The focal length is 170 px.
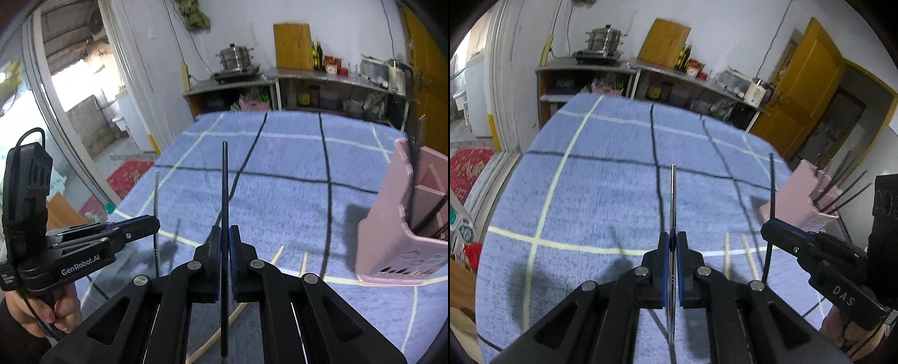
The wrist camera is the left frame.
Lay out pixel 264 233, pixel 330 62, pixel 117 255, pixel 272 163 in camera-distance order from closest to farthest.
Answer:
1. pixel 264 233
2. pixel 117 255
3. pixel 272 163
4. pixel 330 62

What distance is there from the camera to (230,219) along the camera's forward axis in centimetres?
25.5

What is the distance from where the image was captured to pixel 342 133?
339 mm

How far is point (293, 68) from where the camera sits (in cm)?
107.8

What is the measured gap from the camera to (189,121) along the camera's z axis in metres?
1.370

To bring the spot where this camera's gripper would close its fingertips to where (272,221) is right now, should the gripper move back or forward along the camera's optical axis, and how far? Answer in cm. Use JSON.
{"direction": "forward", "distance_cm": 10.6}

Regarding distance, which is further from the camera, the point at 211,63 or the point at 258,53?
the point at 211,63

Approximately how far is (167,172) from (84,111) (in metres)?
3.545

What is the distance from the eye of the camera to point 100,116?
266.7 centimetres

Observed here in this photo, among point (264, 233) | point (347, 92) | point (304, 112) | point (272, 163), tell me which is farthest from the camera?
point (347, 92)

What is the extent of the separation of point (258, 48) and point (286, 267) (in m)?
1.627

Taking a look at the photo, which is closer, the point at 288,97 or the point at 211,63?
the point at 288,97

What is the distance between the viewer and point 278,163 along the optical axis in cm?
31.6

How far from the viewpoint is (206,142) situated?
0.442m

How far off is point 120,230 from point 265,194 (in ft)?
0.705

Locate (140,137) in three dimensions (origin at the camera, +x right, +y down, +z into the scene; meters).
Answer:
(-0.917, -0.572, 1.718)

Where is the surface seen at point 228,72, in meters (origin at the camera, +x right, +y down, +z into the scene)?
(0.040, -0.842, 1.045)

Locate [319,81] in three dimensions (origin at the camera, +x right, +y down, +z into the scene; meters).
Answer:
(0.775, -0.860, 1.026)

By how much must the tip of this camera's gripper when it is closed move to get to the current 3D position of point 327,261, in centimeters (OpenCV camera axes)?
(12.7, 5.3, 4.1)

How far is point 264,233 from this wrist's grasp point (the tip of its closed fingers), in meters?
0.114

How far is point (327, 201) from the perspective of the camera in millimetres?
227

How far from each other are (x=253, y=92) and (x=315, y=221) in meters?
1.152

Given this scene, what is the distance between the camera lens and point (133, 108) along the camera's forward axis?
1.442m

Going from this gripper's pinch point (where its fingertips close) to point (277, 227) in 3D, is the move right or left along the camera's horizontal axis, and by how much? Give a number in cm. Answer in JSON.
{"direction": "right", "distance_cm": 7.4}

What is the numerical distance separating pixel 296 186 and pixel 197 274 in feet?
0.774

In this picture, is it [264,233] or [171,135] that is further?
[171,135]

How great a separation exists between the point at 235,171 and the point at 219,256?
0.253 metres
